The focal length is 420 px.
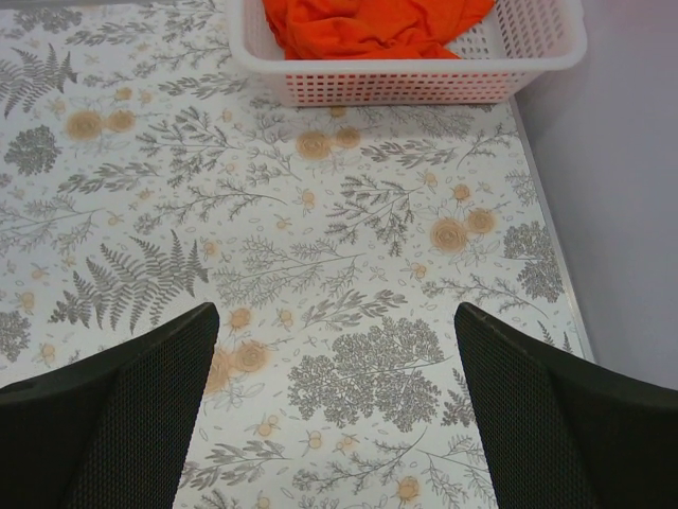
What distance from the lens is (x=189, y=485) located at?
0.36m

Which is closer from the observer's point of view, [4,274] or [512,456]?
[512,456]

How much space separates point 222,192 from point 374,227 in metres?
0.17

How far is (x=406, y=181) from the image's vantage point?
1.525 feet

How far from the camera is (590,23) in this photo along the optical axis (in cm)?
41.2

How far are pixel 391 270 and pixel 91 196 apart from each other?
0.33 meters

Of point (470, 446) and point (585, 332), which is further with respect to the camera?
point (585, 332)

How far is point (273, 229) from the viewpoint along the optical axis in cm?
44.1

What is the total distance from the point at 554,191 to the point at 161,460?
19.80 inches

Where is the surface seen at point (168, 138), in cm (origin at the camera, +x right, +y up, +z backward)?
(-19.3, 13.7, -46.9)

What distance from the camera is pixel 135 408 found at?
0.09m

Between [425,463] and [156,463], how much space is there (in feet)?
1.09

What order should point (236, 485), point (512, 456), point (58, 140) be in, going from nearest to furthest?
point (512, 456), point (236, 485), point (58, 140)

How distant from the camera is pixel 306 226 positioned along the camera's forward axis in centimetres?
44.3

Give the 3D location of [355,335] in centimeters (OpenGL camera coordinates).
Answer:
(1.6, -7.5, -41.0)

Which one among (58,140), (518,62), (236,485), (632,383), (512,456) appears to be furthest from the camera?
(58,140)

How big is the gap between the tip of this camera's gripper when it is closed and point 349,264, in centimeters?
28.4

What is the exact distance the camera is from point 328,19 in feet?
1.35

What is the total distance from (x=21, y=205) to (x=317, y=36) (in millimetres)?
355

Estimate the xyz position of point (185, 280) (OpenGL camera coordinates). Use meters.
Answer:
(-0.155, -0.022, -0.420)

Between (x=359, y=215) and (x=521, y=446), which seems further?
(x=359, y=215)

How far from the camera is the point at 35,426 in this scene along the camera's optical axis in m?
0.06

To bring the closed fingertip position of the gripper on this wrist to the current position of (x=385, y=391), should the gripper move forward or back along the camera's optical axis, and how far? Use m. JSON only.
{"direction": "forward", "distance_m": 0.246}

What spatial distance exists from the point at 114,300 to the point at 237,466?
199 millimetres

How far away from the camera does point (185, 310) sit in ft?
1.35

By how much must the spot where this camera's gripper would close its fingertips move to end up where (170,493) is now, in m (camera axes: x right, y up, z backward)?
(-0.043, -0.043, 0.040)

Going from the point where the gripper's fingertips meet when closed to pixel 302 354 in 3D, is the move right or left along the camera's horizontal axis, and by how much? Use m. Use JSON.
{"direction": "left", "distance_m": 0.034}
